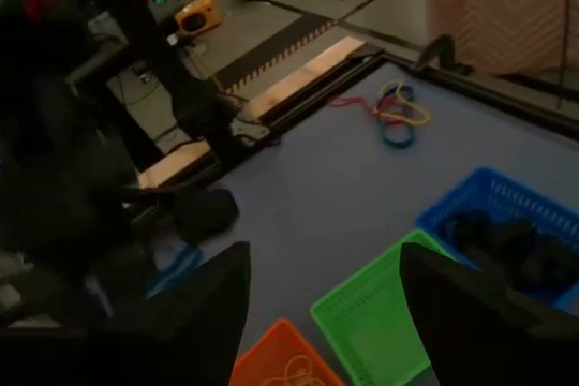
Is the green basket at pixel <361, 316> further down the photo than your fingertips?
Yes.
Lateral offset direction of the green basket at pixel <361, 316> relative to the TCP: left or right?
right
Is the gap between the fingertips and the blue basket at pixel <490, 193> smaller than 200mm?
No.
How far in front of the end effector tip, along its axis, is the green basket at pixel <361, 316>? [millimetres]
235
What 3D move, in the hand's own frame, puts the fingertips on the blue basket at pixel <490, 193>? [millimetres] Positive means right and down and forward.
[221, 89, 298]
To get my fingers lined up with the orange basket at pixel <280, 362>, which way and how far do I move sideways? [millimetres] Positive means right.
-30
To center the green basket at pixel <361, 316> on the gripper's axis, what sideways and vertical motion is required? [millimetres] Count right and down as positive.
[64, 218]
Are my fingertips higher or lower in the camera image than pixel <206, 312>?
Higher.
